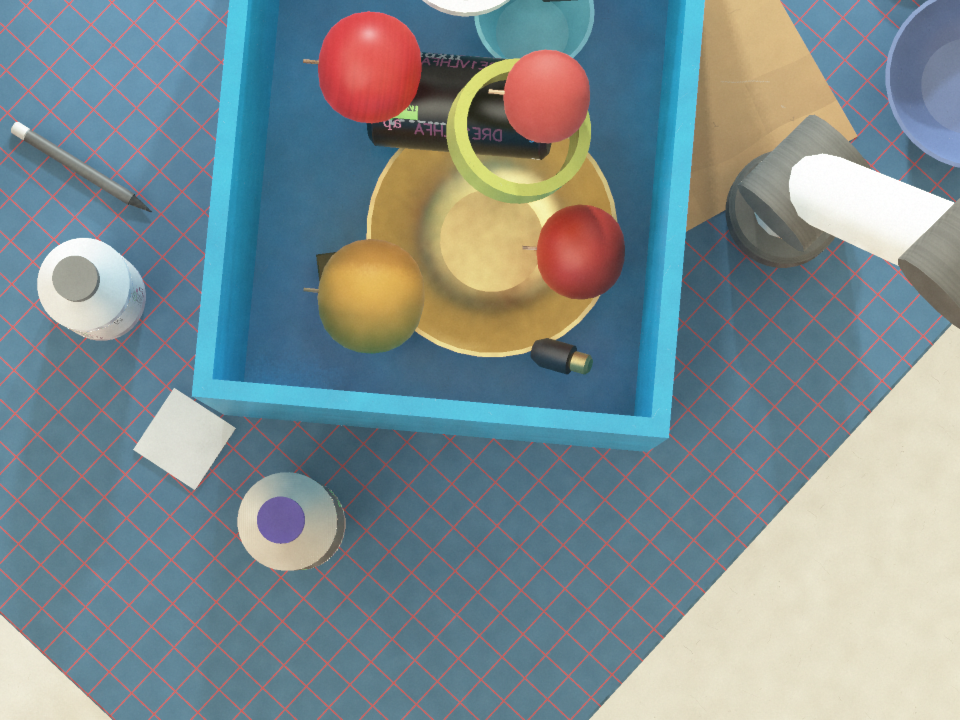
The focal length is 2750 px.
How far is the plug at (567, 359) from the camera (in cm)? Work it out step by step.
Physical span ~ 4.2 cm
Endpoints: (532, 349), (591, 366)
Apparent span = sqrt((591 - 532)**2 + (366 - 349)**2) = 61 px
Distance from the camera = focal length * physical span / apparent span = 2750 * 4.2 / 61 = 189.3 cm
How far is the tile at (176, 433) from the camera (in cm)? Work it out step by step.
Physical span ~ 5.2 cm
Endpoints: (154, 419), (215, 459)
Apparent span = sqrt((215 - 154)**2 + (459 - 419)**2) = 73 px
Distance from the camera = focal length * physical span / apparent span = 2750 * 5.2 / 73 = 195.9 cm
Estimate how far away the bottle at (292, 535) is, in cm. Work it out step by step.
Physical span ~ 6.3 cm
Endpoints: (292, 473), (292, 570)
Apparent span = 570 - 473 = 97 px
Distance from the camera = focal length * physical span / apparent span = 2750 * 6.3 / 97 = 178.6 cm
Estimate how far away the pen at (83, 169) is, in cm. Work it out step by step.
Physical span ~ 11.6 cm
Endpoints: (12, 126), (151, 211)
Apparent span = sqrt((151 - 12)**2 + (211 - 126)**2) = 163 px
Distance from the camera = focal length * physical span / apparent span = 2750 * 11.6 / 163 = 195.7 cm
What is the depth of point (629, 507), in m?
1.94
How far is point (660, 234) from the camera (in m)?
1.80
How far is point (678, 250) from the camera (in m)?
1.73
